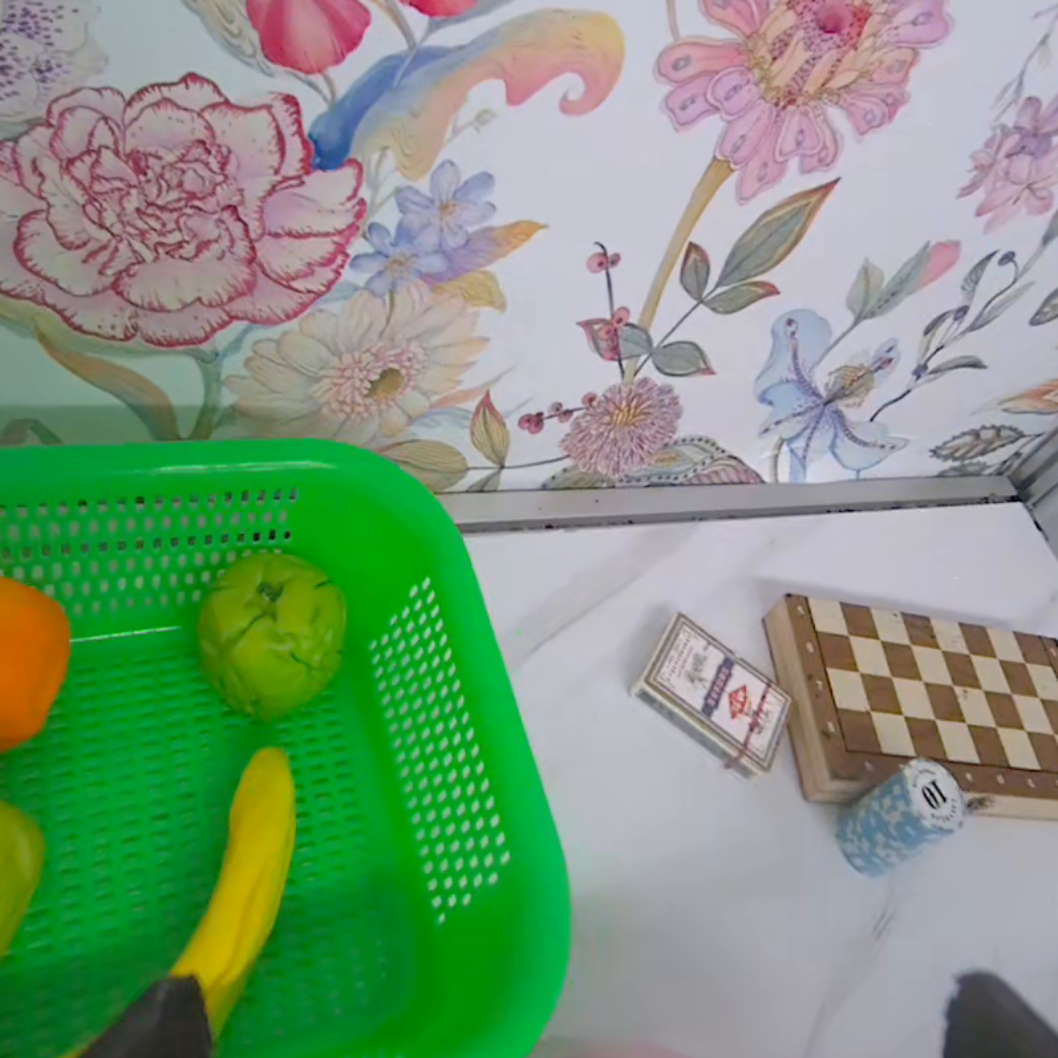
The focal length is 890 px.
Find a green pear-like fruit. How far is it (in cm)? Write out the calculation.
Location: (276, 602)
Edges: (217, 580), (324, 687)
Size in pixels = sqrt((324 - 217)^2 + (687 - 580)^2) = 151 px
Actual size: about 6.6 cm
Depth = focal length * actual size / size in pixels = 890 * 6.6 / 151 = 38.9 cm
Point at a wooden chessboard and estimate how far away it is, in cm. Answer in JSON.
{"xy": [904, 685], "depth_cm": 57.9}
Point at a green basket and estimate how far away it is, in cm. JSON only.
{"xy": [409, 979], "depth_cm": 39.4}
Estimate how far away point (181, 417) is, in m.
0.471
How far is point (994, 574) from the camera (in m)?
0.734
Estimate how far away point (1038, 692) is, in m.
0.626
